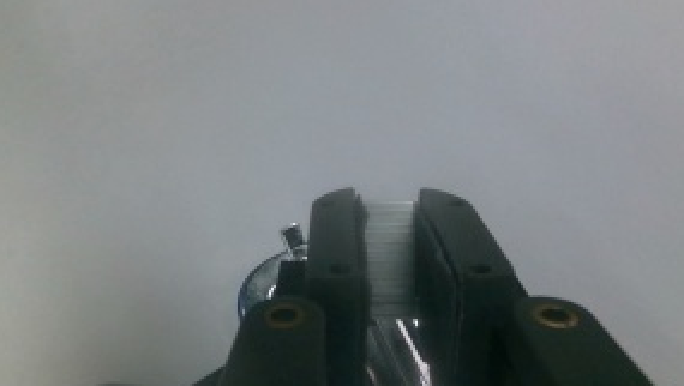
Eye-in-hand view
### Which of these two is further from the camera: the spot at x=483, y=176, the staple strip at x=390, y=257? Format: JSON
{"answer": "spot at x=483, y=176"}

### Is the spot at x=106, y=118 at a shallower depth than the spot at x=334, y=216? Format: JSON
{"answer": false}

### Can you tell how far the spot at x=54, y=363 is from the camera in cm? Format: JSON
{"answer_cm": 16.6}

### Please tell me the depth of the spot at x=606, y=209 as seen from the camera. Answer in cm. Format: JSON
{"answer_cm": 17.9}

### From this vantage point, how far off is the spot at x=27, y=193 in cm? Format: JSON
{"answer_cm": 19.6}

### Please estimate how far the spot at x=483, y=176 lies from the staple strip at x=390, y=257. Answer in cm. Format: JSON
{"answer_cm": 10.2}

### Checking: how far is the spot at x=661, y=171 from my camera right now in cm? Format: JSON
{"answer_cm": 18.5}

